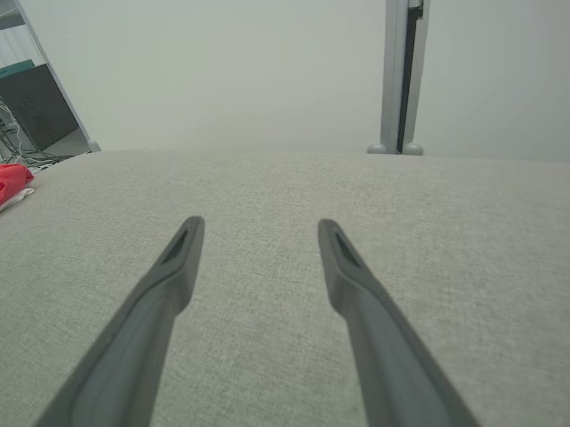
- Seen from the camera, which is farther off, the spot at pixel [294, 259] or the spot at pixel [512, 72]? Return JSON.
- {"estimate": "spot at pixel [512, 72]"}
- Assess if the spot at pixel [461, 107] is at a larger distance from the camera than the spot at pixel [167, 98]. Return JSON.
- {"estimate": false}
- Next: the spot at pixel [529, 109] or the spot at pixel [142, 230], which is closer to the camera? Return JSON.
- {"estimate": "spot at pixel [142, 230]"}
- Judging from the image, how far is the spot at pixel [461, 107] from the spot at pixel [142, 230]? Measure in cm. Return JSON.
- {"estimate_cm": 56.6}
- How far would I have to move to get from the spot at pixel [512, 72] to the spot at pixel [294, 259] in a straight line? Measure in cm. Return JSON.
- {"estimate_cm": 51.7}
